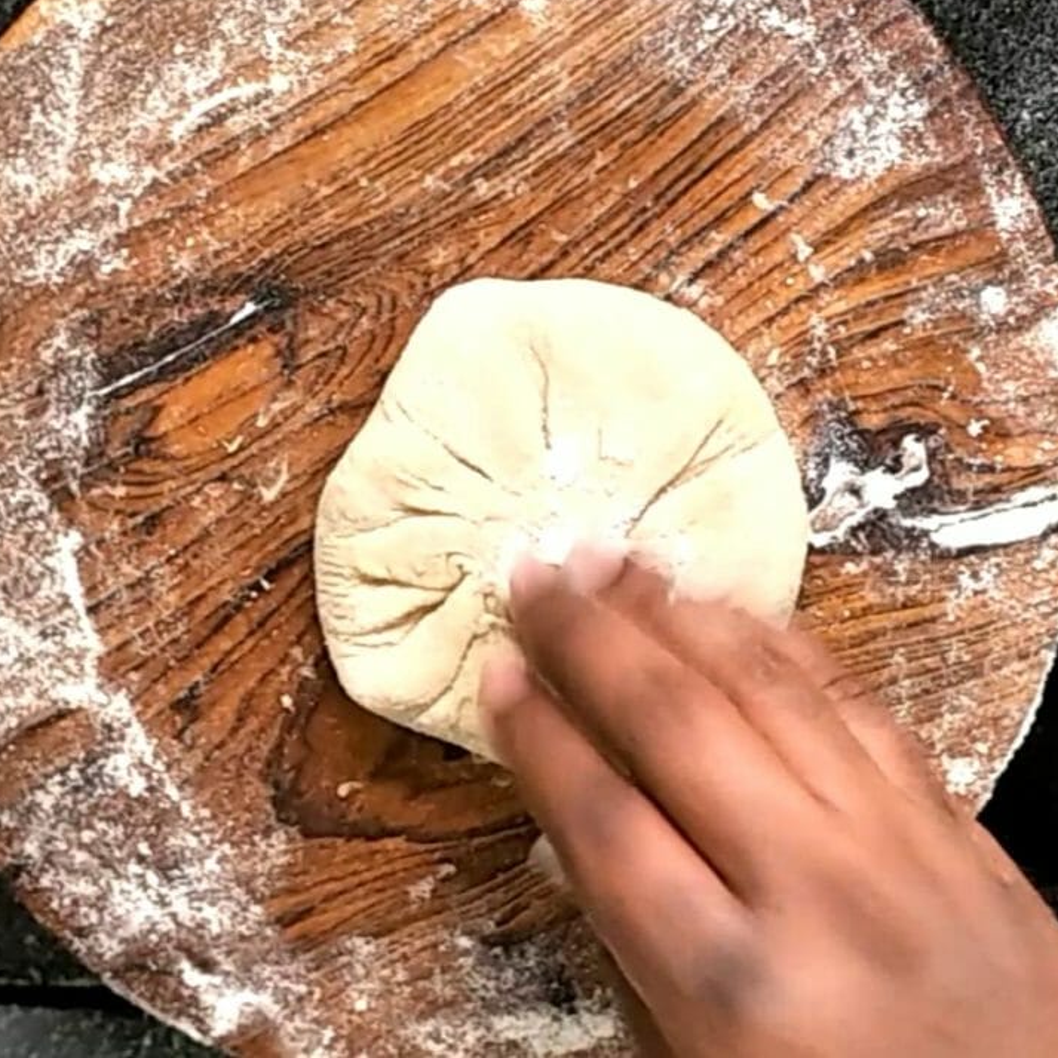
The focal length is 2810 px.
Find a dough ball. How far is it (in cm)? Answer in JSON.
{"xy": [543, 481], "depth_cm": 57.9}
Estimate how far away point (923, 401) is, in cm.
59.7
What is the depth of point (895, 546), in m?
0.599
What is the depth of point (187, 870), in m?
0.593
